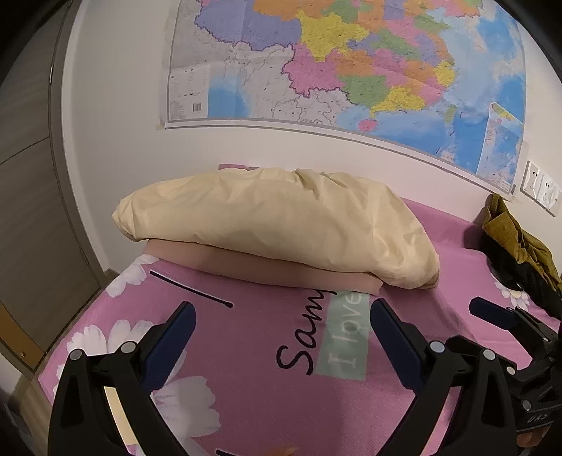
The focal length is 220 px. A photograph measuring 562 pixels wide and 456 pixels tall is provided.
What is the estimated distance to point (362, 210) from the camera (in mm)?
236

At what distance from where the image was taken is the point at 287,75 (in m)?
0.33

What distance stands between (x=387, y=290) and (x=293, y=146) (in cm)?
32.4

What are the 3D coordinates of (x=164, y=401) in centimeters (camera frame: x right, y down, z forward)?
(-9.6, 13.0, 11.9)

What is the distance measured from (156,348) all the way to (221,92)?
47.9 cm

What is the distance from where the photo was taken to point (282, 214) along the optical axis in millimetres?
234

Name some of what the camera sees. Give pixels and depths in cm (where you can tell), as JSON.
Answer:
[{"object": "pink bed cover", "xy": [246, 350], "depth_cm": 17.4}, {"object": "wall sockets", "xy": [541, 189]}, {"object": "folded cream-yellow garment", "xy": [274, 224], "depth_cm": 22.5}, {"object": "large wall map", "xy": [351, 70], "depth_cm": 28.7}, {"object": "folded beige-pink garment", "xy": [267, 268], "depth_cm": 23.1}]

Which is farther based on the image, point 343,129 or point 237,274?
point 343,129

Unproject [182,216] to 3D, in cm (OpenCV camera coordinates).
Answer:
(-11.8, -3.0, 23.5)

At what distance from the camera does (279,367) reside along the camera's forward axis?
16.4cm

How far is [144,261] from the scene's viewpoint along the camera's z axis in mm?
239

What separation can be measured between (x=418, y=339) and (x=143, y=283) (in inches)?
10.41

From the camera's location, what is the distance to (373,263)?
0.21 m

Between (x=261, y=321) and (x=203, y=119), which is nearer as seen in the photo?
(x=261, y=321)

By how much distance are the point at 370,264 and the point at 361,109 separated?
0.991 ft

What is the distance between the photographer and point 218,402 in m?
0.13

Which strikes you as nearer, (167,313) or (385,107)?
(167,313)

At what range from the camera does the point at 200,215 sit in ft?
0.76
